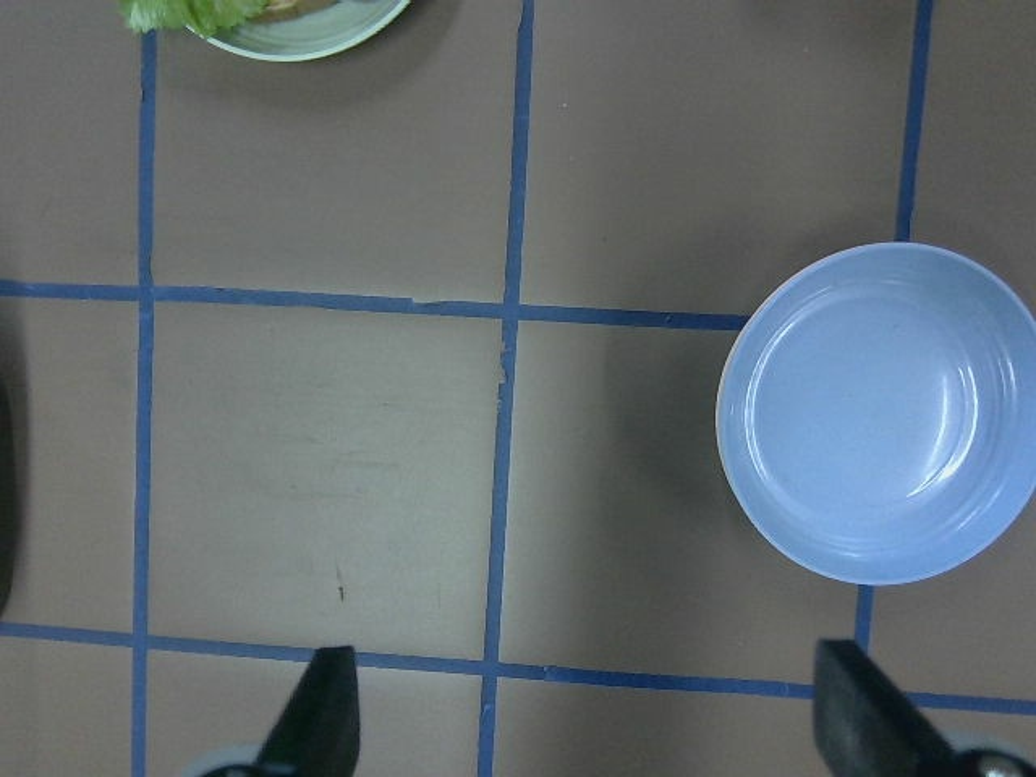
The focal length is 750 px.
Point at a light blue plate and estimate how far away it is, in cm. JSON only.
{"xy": [876, 405], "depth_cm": 47.2}
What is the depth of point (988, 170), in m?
0.463
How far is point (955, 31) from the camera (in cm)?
45.7
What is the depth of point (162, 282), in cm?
49.6
